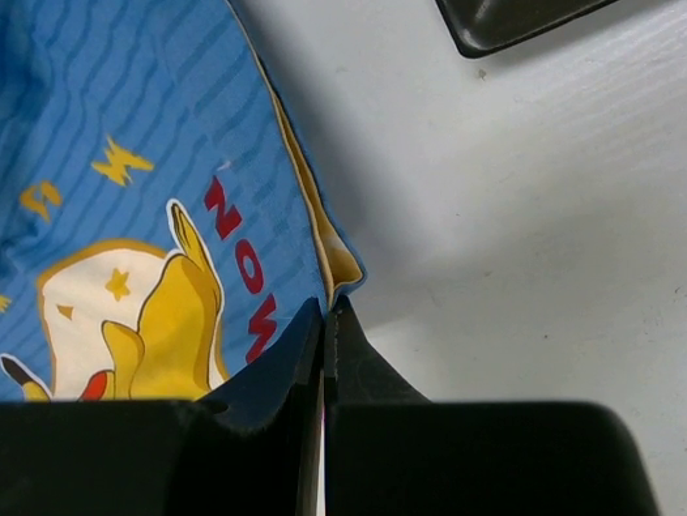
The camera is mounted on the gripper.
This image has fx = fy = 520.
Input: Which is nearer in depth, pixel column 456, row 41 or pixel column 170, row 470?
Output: pixel column 170, row 470
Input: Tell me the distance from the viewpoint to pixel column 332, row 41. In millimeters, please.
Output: approx. 163 millimeters
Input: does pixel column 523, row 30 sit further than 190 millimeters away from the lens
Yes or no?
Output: no
